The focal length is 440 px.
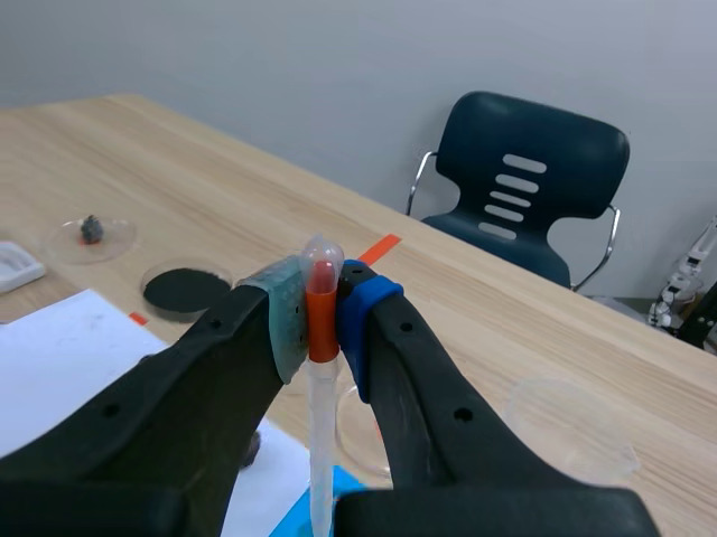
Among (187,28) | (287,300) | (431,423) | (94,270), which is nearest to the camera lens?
(431,423)

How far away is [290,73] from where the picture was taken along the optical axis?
116.8 cm

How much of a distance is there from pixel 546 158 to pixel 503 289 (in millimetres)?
676

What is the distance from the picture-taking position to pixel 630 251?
1.627m

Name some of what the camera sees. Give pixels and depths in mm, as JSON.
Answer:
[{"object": "dropper", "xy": [322, 262], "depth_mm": 103}]

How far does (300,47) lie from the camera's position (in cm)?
112.5

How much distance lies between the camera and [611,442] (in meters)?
0.385

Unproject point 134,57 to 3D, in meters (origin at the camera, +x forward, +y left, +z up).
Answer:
(1.170, 0.623, 0.565)

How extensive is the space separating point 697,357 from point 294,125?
3.568ft

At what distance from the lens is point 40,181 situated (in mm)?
560

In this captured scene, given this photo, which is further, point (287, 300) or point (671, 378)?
point (671, 378)

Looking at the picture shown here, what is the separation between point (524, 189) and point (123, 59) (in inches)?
44.86

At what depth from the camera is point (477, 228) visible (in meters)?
1.253

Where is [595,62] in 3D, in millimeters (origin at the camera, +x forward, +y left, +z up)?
(1160, -616, 548)

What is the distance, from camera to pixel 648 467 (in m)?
0.376

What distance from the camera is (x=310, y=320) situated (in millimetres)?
110

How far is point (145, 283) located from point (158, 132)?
0.405m

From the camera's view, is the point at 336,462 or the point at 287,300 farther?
the point at 336,462
